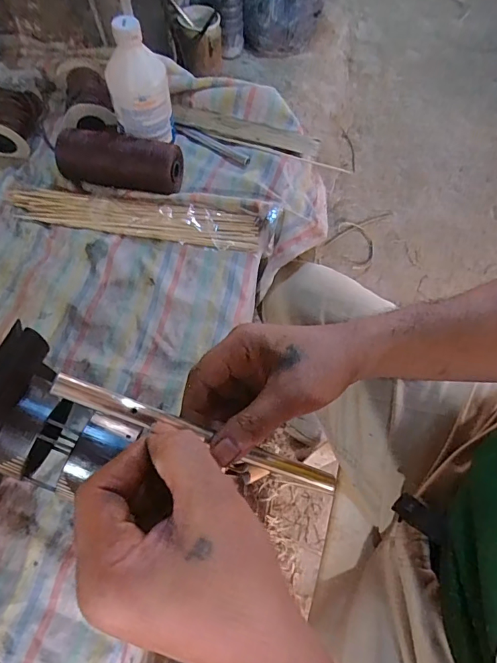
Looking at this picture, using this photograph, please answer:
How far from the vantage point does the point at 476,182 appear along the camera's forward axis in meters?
1.082

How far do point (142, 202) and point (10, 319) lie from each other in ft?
0.693

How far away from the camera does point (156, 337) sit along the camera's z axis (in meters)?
0.483

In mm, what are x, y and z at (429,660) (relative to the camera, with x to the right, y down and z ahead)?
(150, 273, 365)

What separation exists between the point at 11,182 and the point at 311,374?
1.671ft

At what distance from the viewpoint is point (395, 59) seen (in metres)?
1.120

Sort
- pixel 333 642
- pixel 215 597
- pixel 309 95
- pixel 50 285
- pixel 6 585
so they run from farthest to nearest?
pixel 309 95
pixel 50 285
pixel 333 642
pixel 6 585
pixel 215 597

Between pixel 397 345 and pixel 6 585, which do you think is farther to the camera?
pixel 6 585

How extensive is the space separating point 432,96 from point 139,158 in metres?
0.925

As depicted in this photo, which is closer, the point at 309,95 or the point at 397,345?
the point at 397,345

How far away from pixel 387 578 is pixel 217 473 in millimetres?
341

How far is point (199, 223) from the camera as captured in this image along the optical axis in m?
0.531

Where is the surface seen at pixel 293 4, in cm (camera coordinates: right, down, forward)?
(9.7, -71.2, 93.3)

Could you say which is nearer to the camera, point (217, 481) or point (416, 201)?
point (217, 481)

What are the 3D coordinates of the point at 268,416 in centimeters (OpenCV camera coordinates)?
(1.2, 5.2, 26.8)

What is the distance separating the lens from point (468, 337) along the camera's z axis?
0.327 meters

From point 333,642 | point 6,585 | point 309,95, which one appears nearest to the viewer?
point 6,585

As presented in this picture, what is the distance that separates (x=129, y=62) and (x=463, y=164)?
36.08 inches

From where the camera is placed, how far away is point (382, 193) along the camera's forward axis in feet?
3.544

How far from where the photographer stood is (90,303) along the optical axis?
0.498 metres

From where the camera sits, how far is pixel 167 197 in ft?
1.806

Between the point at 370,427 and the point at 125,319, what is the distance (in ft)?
0.998

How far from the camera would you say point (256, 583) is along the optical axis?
0.594 feet
